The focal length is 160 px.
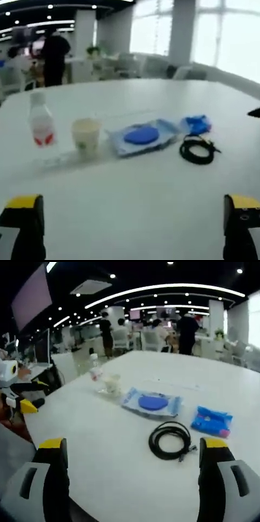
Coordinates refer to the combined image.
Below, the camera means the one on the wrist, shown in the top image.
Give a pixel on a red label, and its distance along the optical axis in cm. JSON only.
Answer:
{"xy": [48, 138], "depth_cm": 28.7}

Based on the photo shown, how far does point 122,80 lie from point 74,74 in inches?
80.50

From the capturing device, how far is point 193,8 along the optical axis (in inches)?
83.93

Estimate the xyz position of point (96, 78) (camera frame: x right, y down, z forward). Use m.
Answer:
(-0.711, -1.076, 3.073)

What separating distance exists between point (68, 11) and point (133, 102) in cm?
599.8

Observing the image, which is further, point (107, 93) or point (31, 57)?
point (31, 57)

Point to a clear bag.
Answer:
(143, 136)

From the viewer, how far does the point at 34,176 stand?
28.8 cm

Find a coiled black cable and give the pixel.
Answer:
(198,150)

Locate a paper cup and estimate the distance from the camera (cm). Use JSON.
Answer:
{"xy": [86, 136], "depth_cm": 32.5}

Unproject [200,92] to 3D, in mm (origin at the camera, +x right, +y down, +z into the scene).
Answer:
(543, -292, 1089)

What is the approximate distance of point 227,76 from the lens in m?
2.057

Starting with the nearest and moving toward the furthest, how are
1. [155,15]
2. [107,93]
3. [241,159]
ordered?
[241,159], [107,93], [155,15]

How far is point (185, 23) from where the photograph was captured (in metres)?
2.412

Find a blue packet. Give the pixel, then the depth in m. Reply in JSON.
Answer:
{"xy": [195, 124], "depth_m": 0.535}

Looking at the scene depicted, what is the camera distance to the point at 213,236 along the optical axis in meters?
0.193

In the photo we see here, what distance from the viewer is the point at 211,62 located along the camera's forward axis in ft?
7.413

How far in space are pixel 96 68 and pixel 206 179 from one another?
3.254 metres

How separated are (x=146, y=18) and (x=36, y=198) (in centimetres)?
447.8

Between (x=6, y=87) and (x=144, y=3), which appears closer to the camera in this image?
(x=6, y=87)

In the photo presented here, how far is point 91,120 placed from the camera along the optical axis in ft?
1.214

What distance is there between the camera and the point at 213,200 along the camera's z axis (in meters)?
0.267

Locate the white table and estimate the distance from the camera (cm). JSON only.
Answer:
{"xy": [134, 95], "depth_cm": 84.0}
